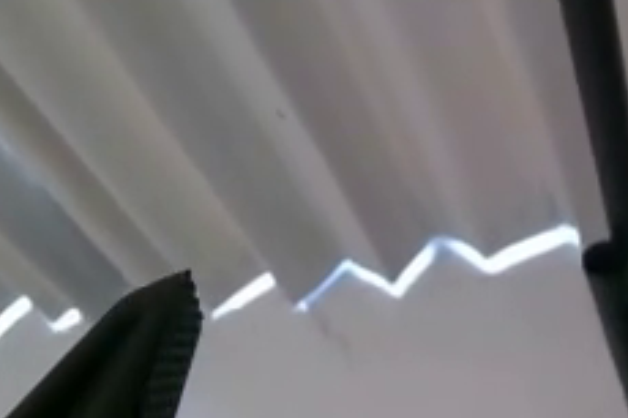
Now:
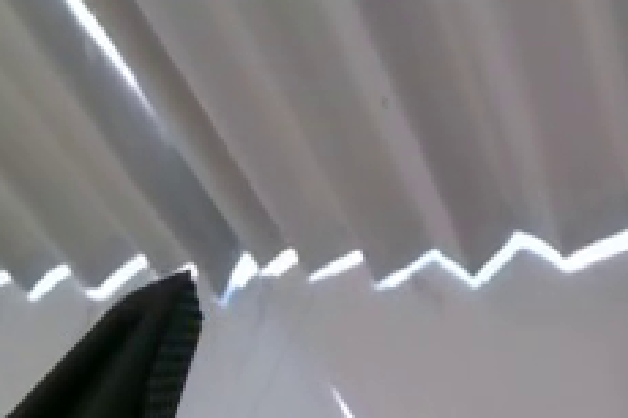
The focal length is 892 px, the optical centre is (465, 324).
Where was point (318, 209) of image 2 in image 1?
[216, 237]
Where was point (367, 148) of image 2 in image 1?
[254, 175]
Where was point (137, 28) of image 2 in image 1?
out of view
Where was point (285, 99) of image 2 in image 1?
[155, 129]
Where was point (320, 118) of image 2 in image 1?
[198, 147]
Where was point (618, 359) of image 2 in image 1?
[541, 391]
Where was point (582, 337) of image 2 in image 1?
[502, 368]
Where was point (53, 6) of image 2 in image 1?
out of view
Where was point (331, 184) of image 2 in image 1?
[219, 214]
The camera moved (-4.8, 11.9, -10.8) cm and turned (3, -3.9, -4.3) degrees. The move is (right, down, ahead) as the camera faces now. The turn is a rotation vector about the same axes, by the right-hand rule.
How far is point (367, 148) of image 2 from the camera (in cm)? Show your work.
Same point in image 1: (254, 175)
Lens distortion: small
Corrected for the turn = (254, 175) rotated by (-3, 3.9, 4.3) degrees = (328, 211)
Shift in y = 211 − 148 = 63 px
Pixels from centre = 211 − 324 = -113 px
Depth = (focal length × move down − pixels from centre × move ahead) / shift = (892 × 11.9 − (-113) × (-10.8)) / 63 = (10614.8 − 1220.4) / 63 = 9394.4 / 63 = 149.1 cm
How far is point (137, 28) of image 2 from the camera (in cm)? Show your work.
Same point in image 1: out of view, so can't triangulate
Depth by eye ≈ 139.2 cm
